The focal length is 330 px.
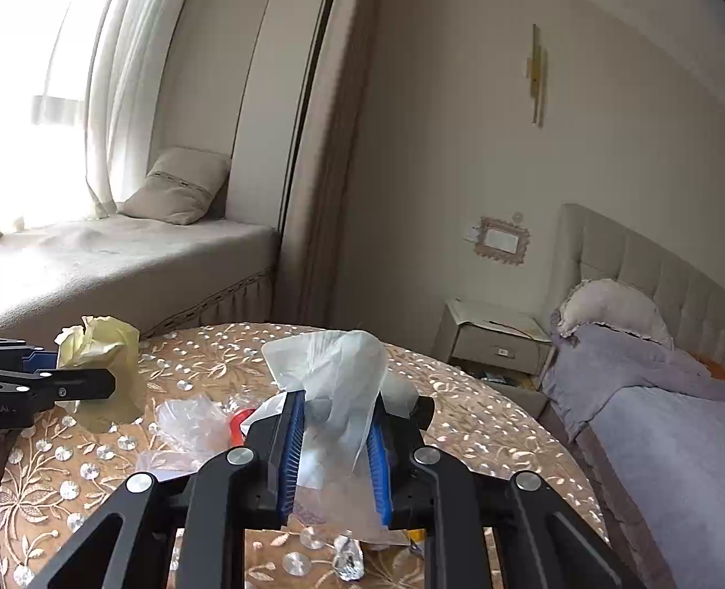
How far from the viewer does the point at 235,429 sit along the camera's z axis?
31.8 cm

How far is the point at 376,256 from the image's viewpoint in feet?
5.297

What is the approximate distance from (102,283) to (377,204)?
1.297 m

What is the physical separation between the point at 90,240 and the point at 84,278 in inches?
13.88

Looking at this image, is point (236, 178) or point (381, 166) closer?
point (236, 178)

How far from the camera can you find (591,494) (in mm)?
324

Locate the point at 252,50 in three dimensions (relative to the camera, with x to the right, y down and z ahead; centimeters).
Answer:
(-42.5, -103.0, 106.1)

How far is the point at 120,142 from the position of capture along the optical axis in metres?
1.003

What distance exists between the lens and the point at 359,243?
1604 millimetres

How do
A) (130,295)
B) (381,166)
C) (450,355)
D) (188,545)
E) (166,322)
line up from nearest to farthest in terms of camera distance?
1. (188,545)
2. (130,295)
3. (166,322)
4. (450,355)
5. (381,166)

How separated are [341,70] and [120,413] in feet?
3.851

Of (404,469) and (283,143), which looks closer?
(404,469)

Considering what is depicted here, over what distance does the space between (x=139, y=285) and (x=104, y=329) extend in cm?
41.6

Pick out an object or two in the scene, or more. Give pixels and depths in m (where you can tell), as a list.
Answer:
- clear plastic wrapper (188, 422)
- foil scrap (348, 556): 0.215 m
- white plastic bag (334, 379): 0.108 m

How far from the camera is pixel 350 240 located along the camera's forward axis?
1.602 metres

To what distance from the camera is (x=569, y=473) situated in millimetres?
372

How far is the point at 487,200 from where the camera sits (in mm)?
1493

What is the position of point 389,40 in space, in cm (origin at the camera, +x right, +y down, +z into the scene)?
(16.6, -126.8, 130.3)
